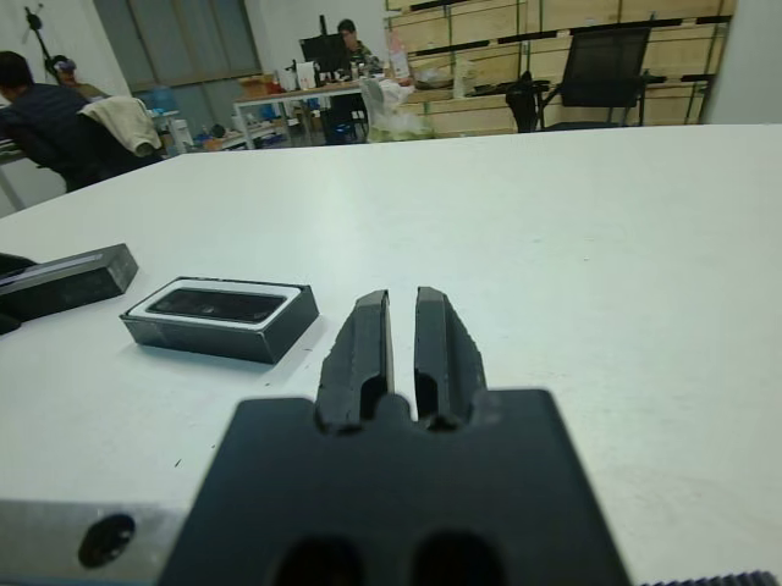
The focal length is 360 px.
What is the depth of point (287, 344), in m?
0.20
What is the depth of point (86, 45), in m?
3.13
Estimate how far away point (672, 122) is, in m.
2.27
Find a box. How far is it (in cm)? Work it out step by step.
Position in the image: (202, 316)
Opposite edges: (126, 312), (308, 326)
Apparent span = √((308 − 126)² + (326 − 312)²) = 183 px
Real span ≈ 11.1 cm
Depth = focal length × real span ÷ apparent span = 360 × 11.1 ÷ 183 = 21.8 cm
